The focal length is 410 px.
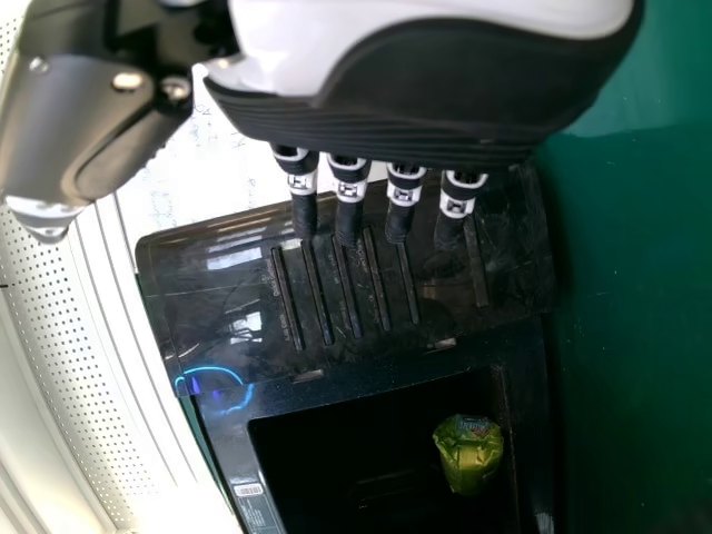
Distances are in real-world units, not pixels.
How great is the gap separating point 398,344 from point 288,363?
66mm

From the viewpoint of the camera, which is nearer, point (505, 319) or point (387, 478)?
point (505, 319)

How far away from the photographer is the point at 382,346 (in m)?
0.242

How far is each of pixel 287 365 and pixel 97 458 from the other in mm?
836

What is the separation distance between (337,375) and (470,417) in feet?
0.428

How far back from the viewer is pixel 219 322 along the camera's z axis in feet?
0.753

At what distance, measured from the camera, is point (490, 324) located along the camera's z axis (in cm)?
24.6

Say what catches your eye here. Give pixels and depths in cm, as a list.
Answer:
- green biscuit packet [467, 454]: 30.7 cm

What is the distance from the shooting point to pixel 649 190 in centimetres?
16.6

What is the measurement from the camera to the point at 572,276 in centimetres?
25.0

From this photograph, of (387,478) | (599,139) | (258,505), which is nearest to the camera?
(599,139)

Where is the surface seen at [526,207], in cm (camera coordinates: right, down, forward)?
(8.5, -3.2, 24.2)

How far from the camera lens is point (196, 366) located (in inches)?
9.11

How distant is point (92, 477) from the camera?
72.3cm

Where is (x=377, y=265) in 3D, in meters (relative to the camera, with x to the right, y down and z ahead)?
(-0.005, 0.003, 0.235)

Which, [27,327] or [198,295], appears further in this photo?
[27,327]

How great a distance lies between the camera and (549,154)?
0.244 meters
